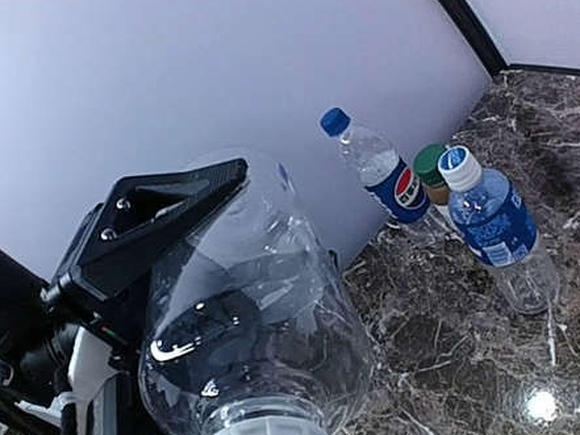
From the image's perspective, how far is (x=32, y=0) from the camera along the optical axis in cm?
47.6

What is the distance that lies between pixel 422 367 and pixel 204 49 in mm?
491

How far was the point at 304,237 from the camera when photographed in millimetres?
162

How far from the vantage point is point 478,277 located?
509 millimetres

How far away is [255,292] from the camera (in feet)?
0.449

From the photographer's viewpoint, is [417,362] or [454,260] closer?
[417,362]

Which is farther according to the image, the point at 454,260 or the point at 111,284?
the point at 454,260

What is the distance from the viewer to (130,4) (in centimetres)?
52.7

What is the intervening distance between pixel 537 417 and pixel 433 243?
289 millimetres

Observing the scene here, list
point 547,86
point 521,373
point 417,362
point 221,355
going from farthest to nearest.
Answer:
point 547,86
point 417,362
point 521,373
point 221,355

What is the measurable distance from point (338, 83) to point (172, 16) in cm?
26.2

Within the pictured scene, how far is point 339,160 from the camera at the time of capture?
69.8 centimetres

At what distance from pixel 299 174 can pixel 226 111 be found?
0.478ft

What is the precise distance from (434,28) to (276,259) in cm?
69.1

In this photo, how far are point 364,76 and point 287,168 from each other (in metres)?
0.191

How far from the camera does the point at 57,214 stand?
564 mm

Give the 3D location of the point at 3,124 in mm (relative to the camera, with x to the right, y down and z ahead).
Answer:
(-377, -131, 506)

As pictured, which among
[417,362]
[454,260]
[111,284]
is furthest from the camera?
[454,260]

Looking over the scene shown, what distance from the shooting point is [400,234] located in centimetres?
65.9

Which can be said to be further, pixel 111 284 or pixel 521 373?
pixel 521 373

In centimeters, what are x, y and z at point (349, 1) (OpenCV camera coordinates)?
(9.6, -32.8, 63.4)

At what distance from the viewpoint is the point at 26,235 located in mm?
555

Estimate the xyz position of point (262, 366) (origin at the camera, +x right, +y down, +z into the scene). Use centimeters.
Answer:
(-0.7, 4.0, 11.7)
